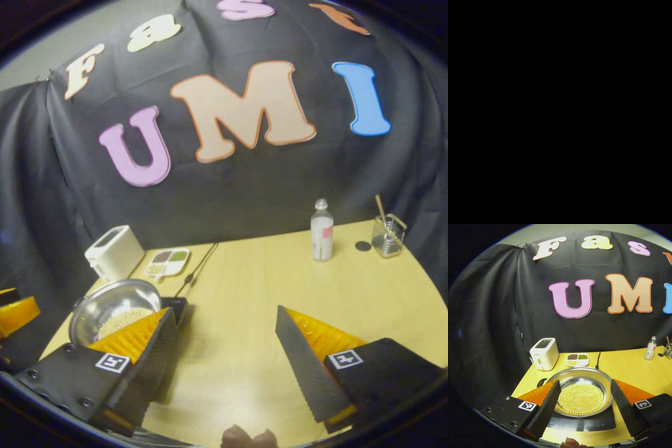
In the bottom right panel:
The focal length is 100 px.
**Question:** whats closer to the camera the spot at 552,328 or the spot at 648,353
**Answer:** the spot at 648,353

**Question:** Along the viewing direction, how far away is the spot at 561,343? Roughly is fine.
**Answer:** approximately 77 cm

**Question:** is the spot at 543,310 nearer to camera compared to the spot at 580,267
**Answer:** no

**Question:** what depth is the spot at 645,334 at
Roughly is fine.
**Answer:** approximately 53 cm

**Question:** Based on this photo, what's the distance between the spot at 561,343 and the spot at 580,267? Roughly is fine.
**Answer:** approximately 63 cm

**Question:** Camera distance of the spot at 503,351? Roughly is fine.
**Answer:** approximately 65 cm

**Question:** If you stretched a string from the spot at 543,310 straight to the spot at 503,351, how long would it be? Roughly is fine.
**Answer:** approximately 45 cm

